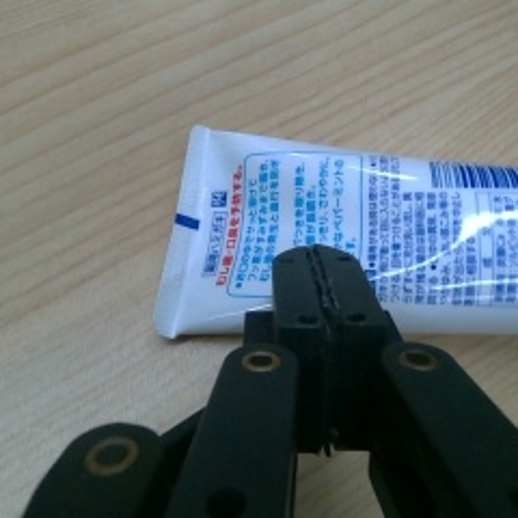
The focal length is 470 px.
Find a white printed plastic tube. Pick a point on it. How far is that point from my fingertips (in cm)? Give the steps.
Where the fingertips would meet: pixel (301, 290), depth ≈ 11.4 cm
White printed plastic tube: pixel (497, 249), depth ≈ 11.4 cm
Ahead = object depth - fingertip depth = 11.4 - 11.4 = 0.0 cm
Right of the fingertips ≈ 4.8 cm
Down from the fingertips ≈ -1.0 cm
Straight-line distance = √(ahead² + right² + down²) = √(0.0² + 4.8² + (-1.0)²) = 4.9 cm
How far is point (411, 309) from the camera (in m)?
0.119
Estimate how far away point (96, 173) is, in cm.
13.9
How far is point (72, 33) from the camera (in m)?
0.159
